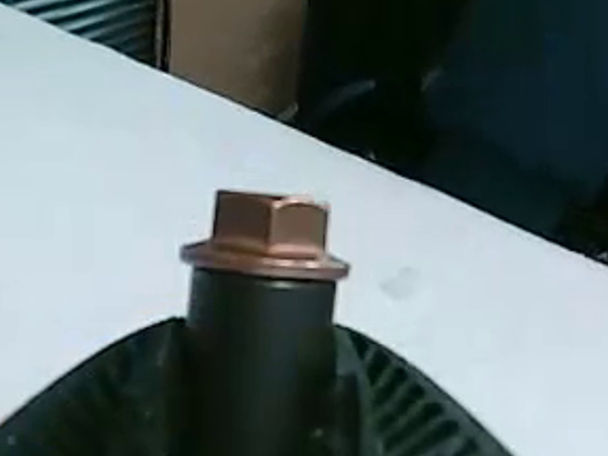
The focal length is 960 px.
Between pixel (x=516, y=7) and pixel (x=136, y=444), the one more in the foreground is pixel (x=136, y=444).
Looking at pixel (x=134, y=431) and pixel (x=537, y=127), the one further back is pixel (x=537, y=127).
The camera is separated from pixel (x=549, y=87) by 40 cm.
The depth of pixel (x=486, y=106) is 41 cm.
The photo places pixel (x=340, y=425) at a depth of 12 cm.
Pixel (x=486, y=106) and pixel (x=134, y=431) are 33 cm apart.
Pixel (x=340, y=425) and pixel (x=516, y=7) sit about 31 cm from each other.
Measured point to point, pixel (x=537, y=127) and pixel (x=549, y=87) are 2 cm apart.
